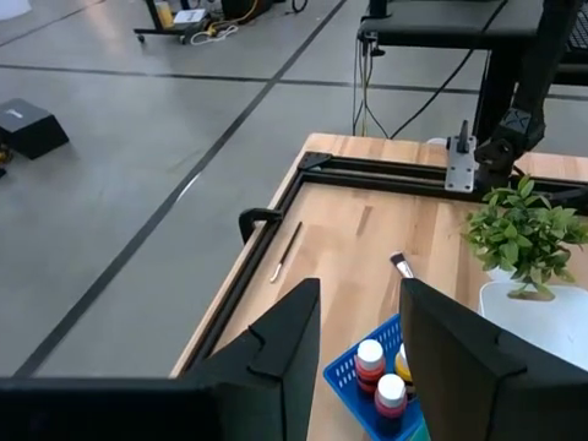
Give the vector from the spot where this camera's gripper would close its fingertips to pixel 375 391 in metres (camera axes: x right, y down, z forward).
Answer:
(0.073, 0.173, 0.330)

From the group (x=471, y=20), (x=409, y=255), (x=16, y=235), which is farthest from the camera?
(x=16, y=235)

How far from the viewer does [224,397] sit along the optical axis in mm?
35

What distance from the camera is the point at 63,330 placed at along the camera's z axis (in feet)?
5.653

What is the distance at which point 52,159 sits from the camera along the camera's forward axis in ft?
9.099

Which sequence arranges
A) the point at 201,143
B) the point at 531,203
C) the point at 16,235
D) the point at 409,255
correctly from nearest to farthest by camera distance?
the point at 531,203 → the point at 409,255 → the point at 16,235 → the point at 201,143

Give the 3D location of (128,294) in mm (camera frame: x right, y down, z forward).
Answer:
(-730, 328, 1809)

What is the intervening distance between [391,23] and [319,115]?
1721mm

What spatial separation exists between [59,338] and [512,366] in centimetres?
196.4

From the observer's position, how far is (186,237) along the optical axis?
6.664 ft

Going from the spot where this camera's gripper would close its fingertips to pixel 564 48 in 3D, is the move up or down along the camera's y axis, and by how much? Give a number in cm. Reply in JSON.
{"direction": "up", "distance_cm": 25.6}

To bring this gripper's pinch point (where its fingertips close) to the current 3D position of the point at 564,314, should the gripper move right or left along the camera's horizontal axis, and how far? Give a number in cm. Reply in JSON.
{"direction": "right", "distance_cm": 32.8}

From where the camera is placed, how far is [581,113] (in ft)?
7.611

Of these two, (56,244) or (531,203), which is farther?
(56,244)

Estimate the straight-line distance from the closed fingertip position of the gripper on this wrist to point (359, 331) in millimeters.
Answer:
473

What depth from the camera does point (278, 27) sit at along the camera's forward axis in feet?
13.868

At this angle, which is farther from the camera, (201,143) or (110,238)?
(201,143)

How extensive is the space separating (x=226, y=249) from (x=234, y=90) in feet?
5.751

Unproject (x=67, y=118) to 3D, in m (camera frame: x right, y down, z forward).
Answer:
(-1.745, -0.793, 3.209)

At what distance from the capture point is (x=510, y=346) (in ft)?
0.214

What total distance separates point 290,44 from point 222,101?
1.155 meters

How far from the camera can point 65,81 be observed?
3.745 metres

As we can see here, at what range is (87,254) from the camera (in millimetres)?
2048

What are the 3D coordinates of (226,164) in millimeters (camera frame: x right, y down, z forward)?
(-408, -339, 2462)

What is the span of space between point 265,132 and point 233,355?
268.3cm

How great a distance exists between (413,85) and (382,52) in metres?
1.961

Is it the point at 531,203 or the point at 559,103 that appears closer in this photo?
the point at 531,203
